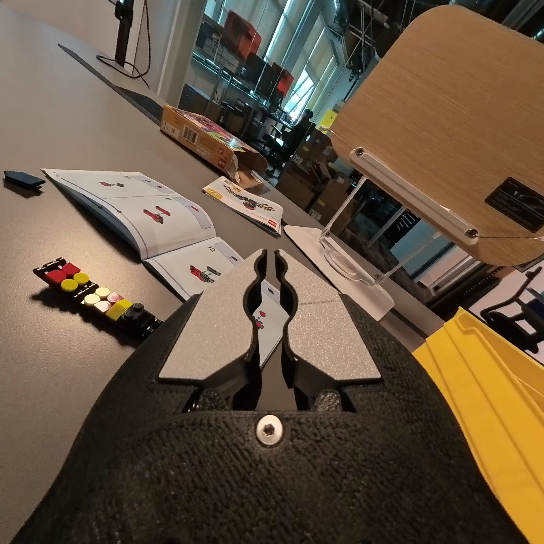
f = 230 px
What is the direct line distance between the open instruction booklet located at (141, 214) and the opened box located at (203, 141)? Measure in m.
About 0.292 m apart.
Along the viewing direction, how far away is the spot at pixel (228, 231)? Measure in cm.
About 30.7 cm from the camera.
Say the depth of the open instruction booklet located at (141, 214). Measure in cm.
The camera is 20.8 cm from the open instruction booklet located at (141, 214).
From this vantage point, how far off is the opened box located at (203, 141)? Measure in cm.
42.7 cm or so.
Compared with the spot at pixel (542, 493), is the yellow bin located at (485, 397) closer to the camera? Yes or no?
No
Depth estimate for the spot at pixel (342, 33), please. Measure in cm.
Close to 461.1 cm.
